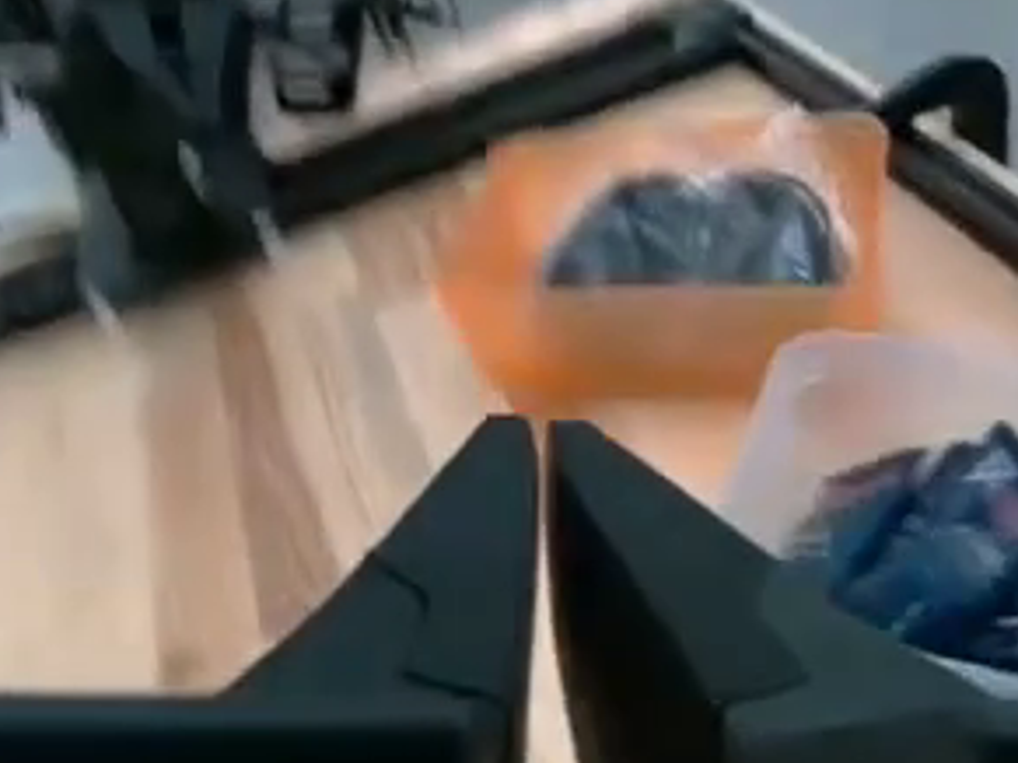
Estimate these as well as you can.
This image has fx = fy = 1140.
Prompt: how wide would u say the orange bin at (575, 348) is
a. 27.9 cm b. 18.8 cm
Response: b.

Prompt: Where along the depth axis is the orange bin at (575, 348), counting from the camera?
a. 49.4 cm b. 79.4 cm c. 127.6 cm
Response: a.

